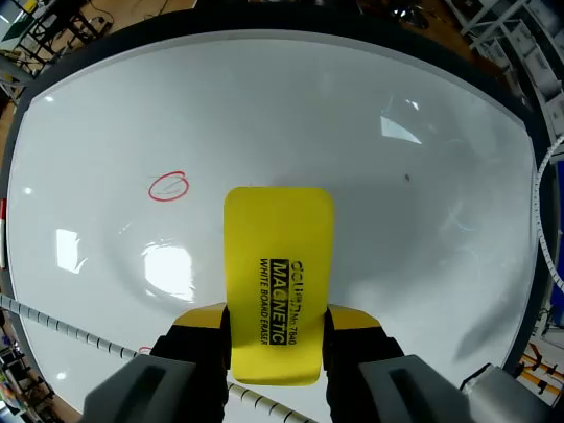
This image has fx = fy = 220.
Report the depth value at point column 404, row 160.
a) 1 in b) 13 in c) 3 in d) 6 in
d
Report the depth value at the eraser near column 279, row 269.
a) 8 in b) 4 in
b
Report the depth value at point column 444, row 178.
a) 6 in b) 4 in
a
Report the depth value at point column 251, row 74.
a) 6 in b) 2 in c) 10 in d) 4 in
a
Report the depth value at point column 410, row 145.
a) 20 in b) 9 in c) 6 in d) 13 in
c
